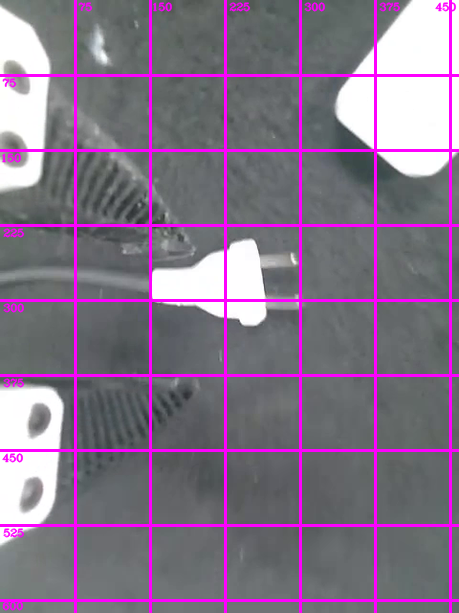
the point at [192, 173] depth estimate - 5.6 inches
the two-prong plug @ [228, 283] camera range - 5.4 inches
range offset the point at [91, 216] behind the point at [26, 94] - 0.8 inches
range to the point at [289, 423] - 6.1 inches
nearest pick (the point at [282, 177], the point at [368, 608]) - the point at [282, 177]
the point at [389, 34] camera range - 4.3 inches
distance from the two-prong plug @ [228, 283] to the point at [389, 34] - 3.1 inches
